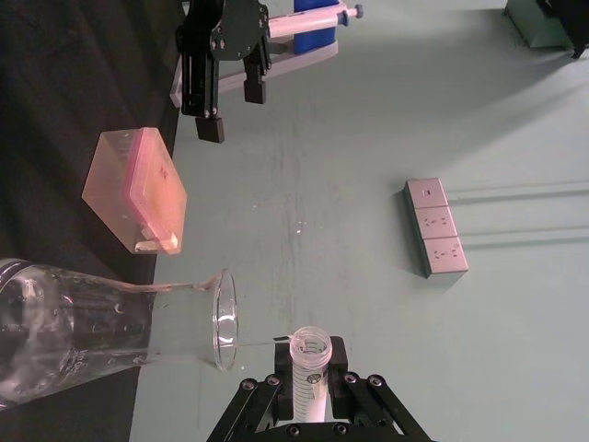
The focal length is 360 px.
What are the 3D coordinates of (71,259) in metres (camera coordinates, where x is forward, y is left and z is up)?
(0.310, 0.191, -0.032)

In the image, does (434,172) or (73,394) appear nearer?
(73,394)

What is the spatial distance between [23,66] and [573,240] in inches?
41.90

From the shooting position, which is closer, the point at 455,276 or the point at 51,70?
the point at 51,70

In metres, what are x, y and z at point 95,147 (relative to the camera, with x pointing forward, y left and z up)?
(0.336, 0.185, 0.069)

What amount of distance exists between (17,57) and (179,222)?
0.203 metres

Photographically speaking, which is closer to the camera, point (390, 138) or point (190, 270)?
point (190, 270)

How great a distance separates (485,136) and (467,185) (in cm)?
19.1

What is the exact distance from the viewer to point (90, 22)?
0.342 metres

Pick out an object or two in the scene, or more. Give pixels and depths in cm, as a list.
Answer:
- liquid [311, 391]: 15.1 cm

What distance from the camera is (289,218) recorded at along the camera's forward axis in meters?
0.896

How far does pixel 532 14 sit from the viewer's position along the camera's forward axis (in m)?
1.209

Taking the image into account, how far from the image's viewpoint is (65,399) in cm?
29.7

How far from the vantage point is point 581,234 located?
86.7 cm

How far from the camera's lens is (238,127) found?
1.043m

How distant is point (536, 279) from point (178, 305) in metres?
0.903

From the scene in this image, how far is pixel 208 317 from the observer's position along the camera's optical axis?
0.452 ft

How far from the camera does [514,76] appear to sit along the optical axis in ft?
3.759
